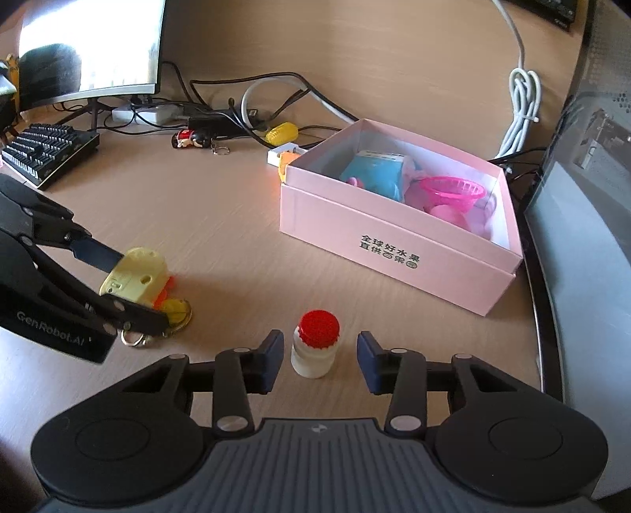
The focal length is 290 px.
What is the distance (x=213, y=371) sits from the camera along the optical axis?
0.08m

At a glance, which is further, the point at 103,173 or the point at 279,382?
the point at 103,173

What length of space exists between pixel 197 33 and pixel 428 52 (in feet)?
1.34

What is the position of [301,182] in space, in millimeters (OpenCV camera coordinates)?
(-15, -63, 220)

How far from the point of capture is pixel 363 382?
0.17 metres

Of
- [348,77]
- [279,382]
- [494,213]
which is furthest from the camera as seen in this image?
[348,77]

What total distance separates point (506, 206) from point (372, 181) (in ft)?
0.47

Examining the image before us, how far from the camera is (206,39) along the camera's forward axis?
37.9 centimetres

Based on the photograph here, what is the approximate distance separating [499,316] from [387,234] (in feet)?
0.45

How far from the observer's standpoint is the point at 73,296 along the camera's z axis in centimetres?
10.2

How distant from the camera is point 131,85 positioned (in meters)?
0.33

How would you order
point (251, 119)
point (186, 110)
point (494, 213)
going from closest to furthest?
point (494, 213) → point (251, 119) → point (186, 110)

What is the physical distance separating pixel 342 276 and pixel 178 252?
0.478ft

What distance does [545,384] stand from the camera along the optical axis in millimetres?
150

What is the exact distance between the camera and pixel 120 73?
0.32m

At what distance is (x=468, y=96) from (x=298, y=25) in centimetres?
27.4

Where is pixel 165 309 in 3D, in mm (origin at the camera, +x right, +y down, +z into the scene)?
(-108, 32, 179)

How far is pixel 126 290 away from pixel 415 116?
0.41 m

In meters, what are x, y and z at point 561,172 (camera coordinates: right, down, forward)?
(0.267, -0.101, 0.225)

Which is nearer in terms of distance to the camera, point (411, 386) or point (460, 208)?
point (411, 386)

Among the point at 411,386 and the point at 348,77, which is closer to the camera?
the point at 411,386

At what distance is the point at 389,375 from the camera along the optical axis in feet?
0.29

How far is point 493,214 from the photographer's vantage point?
28.9 centimetres
